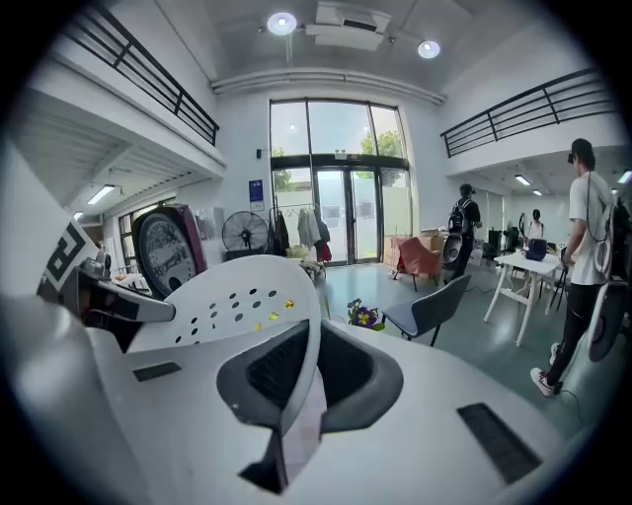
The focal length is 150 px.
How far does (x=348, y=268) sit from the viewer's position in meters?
3.498

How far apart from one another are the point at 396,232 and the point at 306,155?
110.04 inches

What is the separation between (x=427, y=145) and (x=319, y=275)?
15.007ft

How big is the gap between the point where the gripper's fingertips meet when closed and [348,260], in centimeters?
368.1

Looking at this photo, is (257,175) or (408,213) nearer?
(257,175)

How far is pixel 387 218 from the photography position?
3.626 metres

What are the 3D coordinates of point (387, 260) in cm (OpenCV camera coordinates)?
(178.5, 29.7, 352.6)

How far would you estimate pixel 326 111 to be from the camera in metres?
3.046

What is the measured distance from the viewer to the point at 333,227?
3.547m

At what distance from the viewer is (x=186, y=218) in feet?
0.772

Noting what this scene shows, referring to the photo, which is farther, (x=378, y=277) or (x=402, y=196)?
(x=402, y=196)

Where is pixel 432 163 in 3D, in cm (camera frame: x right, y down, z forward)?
(317.7, -236.1, 315.6)

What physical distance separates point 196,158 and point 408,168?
4.874 m

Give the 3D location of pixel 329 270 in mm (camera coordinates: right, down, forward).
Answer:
(307, 510, 3465)

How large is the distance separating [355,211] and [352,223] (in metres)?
0.311

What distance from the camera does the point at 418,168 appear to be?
10.473 ft

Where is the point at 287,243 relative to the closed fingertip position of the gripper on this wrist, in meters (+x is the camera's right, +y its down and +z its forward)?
(-0.551, -0.170, 2.795)

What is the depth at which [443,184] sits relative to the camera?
3.238m

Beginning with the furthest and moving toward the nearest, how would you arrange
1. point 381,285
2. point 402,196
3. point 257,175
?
point 402,196
point 257,175
point 381,285

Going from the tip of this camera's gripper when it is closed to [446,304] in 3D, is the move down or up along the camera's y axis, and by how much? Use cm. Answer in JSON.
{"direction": "down", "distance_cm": 26.6}

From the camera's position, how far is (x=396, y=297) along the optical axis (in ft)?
6.614

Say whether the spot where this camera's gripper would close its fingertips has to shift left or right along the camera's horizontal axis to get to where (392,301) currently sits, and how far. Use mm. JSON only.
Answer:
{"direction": "right", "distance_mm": 1099}

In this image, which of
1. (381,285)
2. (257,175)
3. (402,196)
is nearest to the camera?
(381,285)

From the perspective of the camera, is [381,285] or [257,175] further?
[257,175]

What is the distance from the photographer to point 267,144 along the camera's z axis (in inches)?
112.07

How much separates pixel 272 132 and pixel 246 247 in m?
2.789

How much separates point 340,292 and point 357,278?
0.652m
